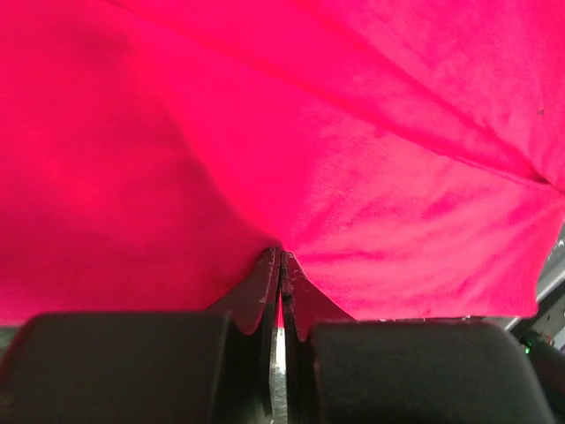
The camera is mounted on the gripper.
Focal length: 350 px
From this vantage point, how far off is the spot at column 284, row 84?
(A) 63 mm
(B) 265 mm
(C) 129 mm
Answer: (C) 129 mm
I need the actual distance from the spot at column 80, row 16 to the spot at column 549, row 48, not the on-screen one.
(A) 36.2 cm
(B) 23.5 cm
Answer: (B) 23.5 cm
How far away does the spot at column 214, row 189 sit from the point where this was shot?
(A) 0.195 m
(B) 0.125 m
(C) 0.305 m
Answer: (B) 0.125 m
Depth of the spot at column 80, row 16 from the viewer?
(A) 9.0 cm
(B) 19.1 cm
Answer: (A) 9.0 cm
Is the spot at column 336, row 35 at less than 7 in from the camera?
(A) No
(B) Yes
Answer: (B) Yes
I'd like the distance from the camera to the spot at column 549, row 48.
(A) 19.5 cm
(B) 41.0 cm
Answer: (A) 19.5 cm
